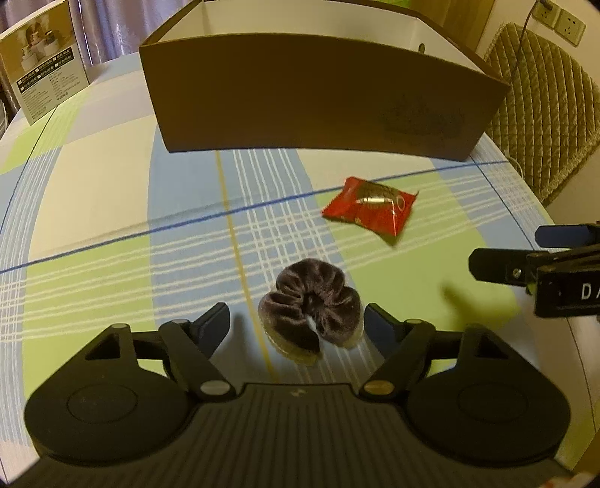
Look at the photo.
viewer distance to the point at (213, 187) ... 24.1 cm
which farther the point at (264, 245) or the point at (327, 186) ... the point at (327, 186)
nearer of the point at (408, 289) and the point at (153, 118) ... the point at (408, 289)
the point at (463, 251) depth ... 23.0 cm
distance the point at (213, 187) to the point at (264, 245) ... 7.6 cm
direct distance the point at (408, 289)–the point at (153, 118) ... 33.7 cm
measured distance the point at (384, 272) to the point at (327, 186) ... 9.5 cm
